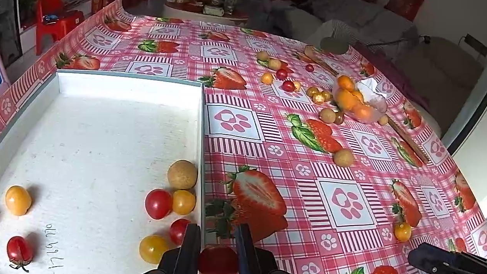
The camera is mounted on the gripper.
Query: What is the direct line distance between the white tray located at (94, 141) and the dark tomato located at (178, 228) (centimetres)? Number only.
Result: 13.6
